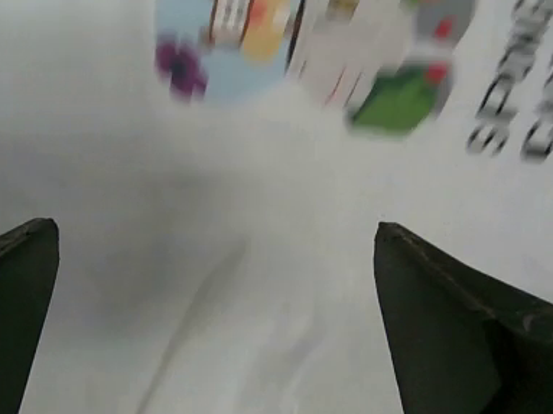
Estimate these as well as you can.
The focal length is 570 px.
Pick the nearer of the spot at (91, 75) and the spot at (517, 101).
(A) the spot at (517, 101)
(B) the spot at (91, 75)
(B) the spot at (91, 75)
From where this photo was taken, how far away is the spot at (534, 282)?
(A) 34.1 cm
(B) 50.0 cm
(A) 34.1 cm
So how far away from us is the spot at (327, 230) in this picture?
(A) 27.3 cm
(B) 14.1 cm
(A) 27.3 cm
How far away from the viewer does the spot at (110, 339) sit?
(A) 25.5 cm
(B) 15.6 cm
(A) 25.5 cm
